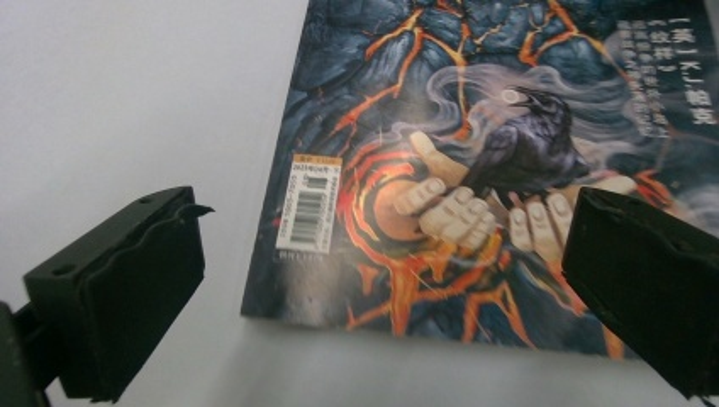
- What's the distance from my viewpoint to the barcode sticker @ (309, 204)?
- Looks like 5.7 inches.
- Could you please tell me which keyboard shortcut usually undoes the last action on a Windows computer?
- Ctrl+Z.
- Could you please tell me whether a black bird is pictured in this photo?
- Yes, a black bird is pictured.
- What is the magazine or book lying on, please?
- A plain whitish surface.
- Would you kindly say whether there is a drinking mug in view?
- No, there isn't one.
